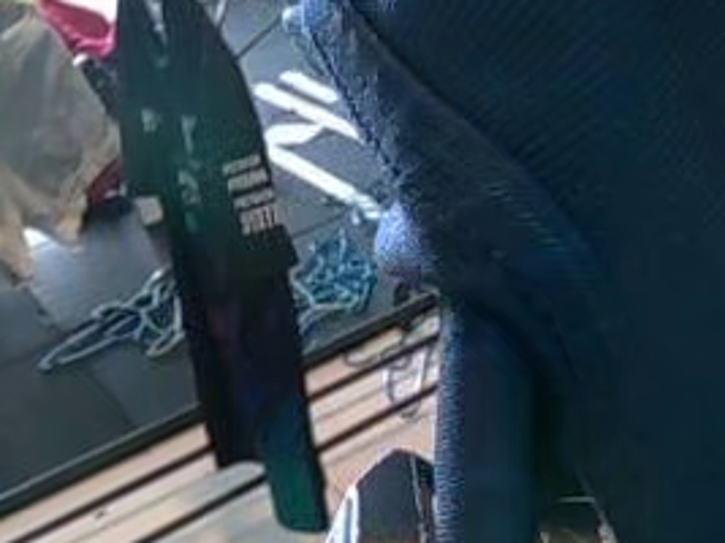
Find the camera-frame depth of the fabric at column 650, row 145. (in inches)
4.5in.

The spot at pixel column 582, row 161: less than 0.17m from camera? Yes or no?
Yes.

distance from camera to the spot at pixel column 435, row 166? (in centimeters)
9.4cm.

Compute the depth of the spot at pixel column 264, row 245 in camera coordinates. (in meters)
1.145m.

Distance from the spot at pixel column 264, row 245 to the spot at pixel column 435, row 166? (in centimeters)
105.7cm.

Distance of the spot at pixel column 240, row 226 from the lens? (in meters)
1.129m.

